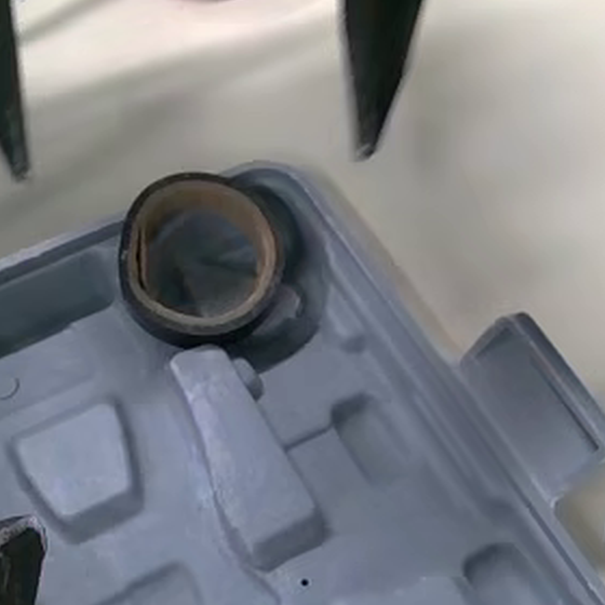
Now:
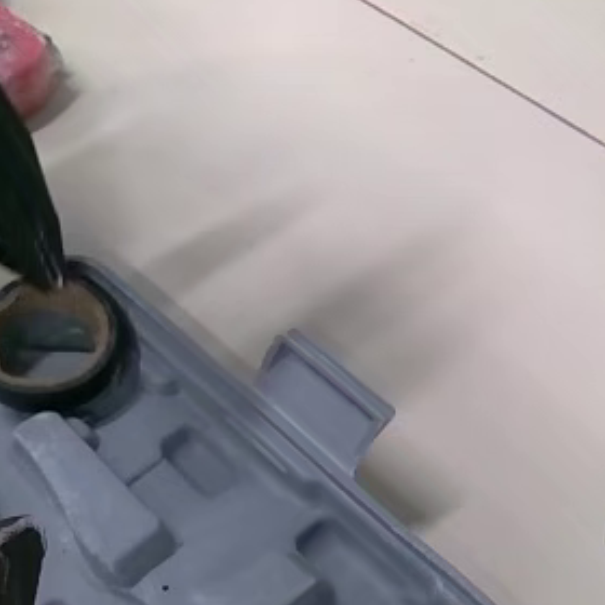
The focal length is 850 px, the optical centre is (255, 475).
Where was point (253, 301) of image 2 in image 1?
[468, 254]
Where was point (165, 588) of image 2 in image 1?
[304, 583]
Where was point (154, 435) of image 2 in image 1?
[326, 396]
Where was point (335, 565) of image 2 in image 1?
[503, 598]
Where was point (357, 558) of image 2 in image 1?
[531, 599]
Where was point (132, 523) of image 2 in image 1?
[284, 501]
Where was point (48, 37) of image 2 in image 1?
out of view
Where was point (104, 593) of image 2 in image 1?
[235, 568]
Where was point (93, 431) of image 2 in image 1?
[258, 376]
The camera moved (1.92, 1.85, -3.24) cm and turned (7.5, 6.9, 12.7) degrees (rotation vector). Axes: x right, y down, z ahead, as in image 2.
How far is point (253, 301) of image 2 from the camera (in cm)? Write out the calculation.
In image 1: (468, 254)
Lens distortion: small
Corrected for the turn = (468, 254) rotated by (-7.5, -6.9, -12.7) degrees = (319, 344)
Disparity in x = 319 - 253 = 66 px
Pixels from centre = 319 - 255 = 64 px
Depth = (focal length * move right - pixels from centre * move ahead) / disparity = (850 * 1.92 - 64 * (-3.24)) / 66 = (1632 - (-207.36)) / 66 = 1839.36 / 66 = 27.9 cm
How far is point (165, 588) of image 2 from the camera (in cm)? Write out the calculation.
In image 1: (304, 583)
Lens distortion: small
Corrected for the turn = (304, 583) rotated by (-7.5, -6.9, -12.7) degrees = (238, 695)
Disparity in y = 695 - 588 = 107 px
Pixels from centre = 695 - 475 = 220 px
Depth = (focal length * move down - pixels from centre * move ahead) / disparity = (850 * 1.85 - 220 * (-3.24)) / 107 = (1572.5 - (-712.8)) / 107 = 2285.3 / 107 = 21.4 cm
